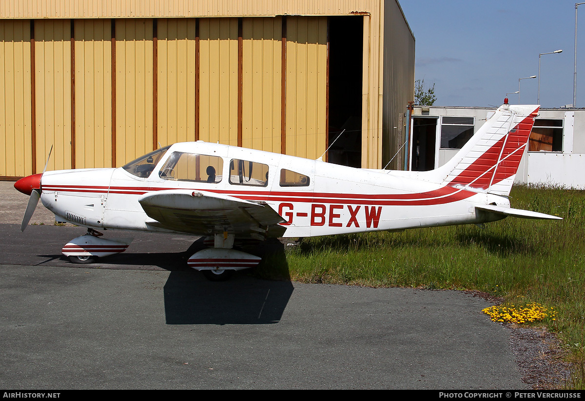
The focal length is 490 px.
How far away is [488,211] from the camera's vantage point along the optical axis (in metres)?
7.26

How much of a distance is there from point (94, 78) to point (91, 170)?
736cm

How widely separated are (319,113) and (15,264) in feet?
27.6

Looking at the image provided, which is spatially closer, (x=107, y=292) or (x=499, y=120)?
(x=107, y=292)

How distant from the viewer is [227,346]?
455 cm

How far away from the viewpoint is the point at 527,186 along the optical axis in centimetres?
1672

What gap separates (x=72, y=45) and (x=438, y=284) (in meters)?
12.1

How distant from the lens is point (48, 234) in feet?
31.4

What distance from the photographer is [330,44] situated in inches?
744

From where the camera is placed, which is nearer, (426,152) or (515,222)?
(515,222)

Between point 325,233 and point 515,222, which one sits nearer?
point 325,233

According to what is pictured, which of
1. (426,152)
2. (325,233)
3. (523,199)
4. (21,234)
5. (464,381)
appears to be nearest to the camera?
(464,381)

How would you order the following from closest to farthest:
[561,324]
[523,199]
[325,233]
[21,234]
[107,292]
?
[561,324], [107,292], [325,233], [21,234], [523,199]

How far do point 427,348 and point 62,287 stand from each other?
15.0ft

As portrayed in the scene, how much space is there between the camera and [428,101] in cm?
5166

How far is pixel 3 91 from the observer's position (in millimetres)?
14039

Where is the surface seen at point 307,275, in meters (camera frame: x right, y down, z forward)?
(0.22, 1.08, 6.95)

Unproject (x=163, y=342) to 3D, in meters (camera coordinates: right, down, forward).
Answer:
(-1.23, 1.35, 4.61)

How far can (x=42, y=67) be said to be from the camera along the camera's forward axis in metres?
13.8

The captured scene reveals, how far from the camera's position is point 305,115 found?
43.6 ft

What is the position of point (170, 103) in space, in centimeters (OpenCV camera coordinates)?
(-339, -270, 1346)

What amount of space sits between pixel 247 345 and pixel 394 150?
49.1 feet

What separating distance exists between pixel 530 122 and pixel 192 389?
6488 millimetres
